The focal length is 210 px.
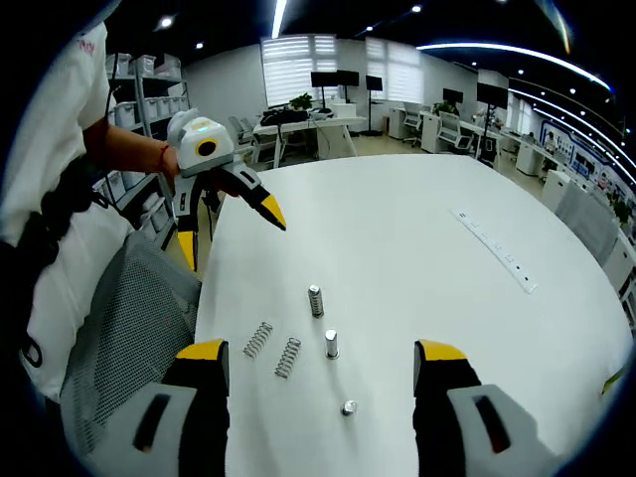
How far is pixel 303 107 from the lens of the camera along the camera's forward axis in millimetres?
2557

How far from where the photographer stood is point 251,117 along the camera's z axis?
3.689m

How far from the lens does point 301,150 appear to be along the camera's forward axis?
337.9 centimetres

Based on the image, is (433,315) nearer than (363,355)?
No

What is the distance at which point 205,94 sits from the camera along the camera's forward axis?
10.006ft

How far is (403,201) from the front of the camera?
50.2cm

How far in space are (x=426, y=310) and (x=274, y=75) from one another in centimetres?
483.3

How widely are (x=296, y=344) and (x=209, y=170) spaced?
0.859 feet

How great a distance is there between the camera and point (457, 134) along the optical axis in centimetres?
247.5

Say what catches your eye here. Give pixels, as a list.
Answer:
- mesh chair (130, 329)

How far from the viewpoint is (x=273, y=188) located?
60.8cm

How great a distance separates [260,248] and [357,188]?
1.064ft

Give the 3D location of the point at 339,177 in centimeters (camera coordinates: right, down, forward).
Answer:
(5.5, -21.7, 63.6)

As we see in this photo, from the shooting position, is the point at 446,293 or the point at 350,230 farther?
the point at 350,230

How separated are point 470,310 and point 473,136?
375.0cm

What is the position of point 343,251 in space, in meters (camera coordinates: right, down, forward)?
(0.038, 0.010, 0.375)

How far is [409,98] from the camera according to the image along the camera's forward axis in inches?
152.30

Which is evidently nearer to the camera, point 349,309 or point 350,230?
point 349,309
